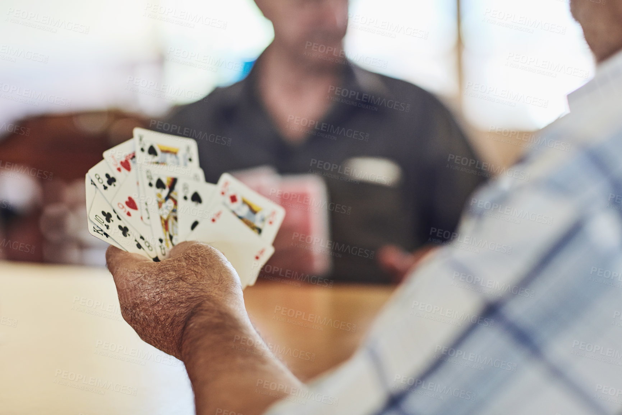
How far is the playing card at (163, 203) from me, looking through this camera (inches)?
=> The depth is 19.1 in.
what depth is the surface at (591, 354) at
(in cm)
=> About 27.5 cm.
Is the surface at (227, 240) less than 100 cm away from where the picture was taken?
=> yes
